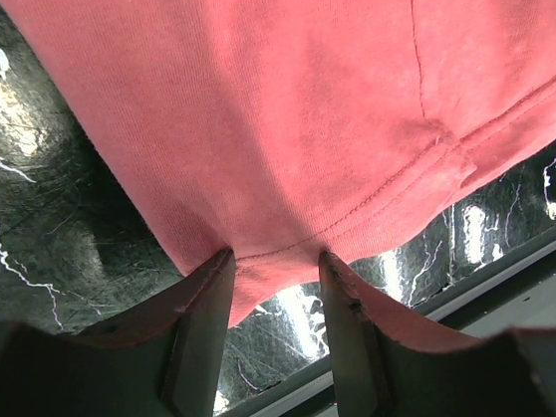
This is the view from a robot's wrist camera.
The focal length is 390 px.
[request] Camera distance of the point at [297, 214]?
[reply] 14.3 cm.
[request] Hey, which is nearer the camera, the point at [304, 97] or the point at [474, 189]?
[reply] The point at [304, 97].
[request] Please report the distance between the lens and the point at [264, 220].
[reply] 14.1 cm.
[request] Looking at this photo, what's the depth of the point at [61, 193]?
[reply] 12.0 cm.
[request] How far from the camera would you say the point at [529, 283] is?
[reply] 25.4 cm.
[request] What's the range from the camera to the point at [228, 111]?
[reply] 12.0 cm.
